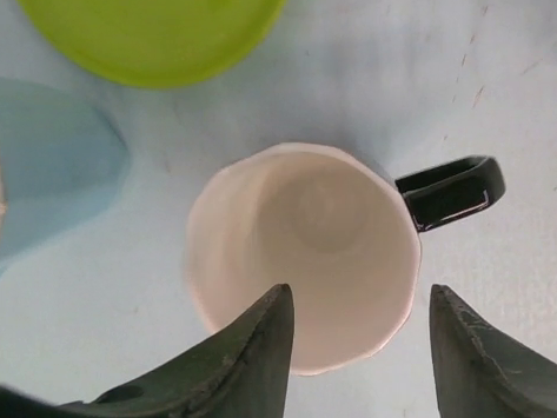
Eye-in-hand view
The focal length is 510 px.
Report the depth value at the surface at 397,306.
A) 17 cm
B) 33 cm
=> A)
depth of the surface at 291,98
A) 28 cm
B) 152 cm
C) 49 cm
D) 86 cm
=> A)
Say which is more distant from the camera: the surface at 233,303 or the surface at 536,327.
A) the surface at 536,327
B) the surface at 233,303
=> A)
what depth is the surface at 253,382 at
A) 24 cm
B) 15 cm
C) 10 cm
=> C)
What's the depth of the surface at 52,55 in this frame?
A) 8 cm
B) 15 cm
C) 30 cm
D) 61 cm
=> C)
